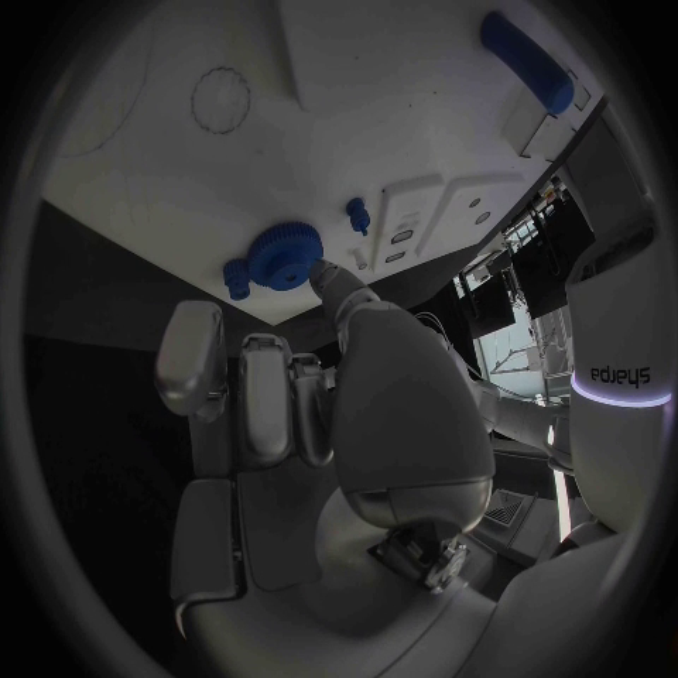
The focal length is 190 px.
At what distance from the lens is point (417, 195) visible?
0.12m

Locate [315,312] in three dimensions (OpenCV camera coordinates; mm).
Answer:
(-30, -34, 317)

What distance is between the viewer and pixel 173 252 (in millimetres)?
90

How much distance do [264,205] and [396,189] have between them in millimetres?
89

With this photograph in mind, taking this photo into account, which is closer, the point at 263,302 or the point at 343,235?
the point at 343,235

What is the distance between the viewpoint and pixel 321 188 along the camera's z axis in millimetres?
102

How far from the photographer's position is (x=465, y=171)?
11.0 centimetres

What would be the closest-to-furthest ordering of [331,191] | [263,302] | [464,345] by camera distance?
1. [331,191]
2. [263,302]
3. [464,345]

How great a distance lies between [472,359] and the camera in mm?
1234

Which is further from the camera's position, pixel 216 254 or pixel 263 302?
pixel 263 302

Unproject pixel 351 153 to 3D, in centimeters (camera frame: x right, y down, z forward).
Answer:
(1.0, -8.1, 8.5)

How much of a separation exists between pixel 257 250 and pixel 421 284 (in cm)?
38.8

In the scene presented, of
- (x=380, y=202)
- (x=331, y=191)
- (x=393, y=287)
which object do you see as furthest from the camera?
(x=393, y=287)

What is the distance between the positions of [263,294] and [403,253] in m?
0.16

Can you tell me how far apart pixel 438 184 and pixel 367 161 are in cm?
6.4

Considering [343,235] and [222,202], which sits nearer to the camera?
[222,202]

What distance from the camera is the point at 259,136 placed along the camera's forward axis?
0.200 ft

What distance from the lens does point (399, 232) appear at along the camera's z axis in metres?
0.16

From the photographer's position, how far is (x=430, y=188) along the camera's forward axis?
115 mm

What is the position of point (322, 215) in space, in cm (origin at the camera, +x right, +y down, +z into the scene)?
(-0.7, -6.9, 12.4)

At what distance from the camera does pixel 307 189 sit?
3.91 inches

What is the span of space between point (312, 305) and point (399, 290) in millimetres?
202

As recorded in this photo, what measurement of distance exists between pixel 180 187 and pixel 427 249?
0.26 meters
